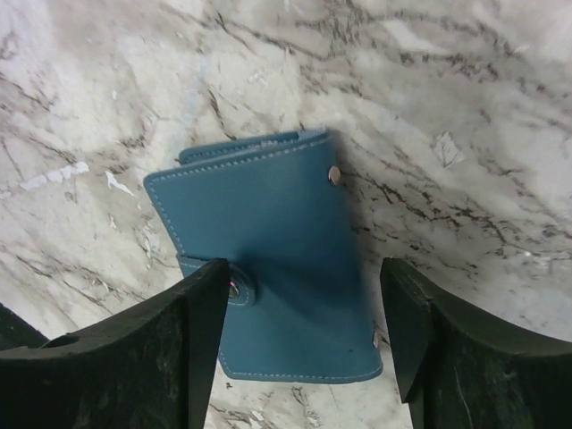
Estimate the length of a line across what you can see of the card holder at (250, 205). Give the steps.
True span: about 10.6 cm
Edges: (233, 141), (288, 380)
Span in the image = sqrt((288 - 233)^2 + (380 - 141)^2) = 245 px
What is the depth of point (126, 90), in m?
0.17
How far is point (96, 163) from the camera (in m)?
0.19
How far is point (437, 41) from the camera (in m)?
0.12
